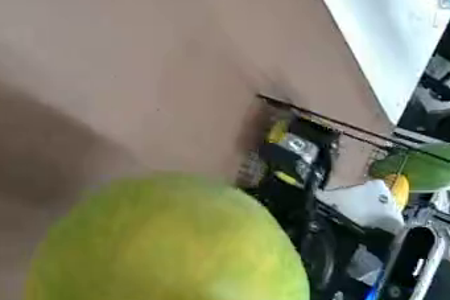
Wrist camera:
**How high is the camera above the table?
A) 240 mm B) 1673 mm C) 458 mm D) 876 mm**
C)

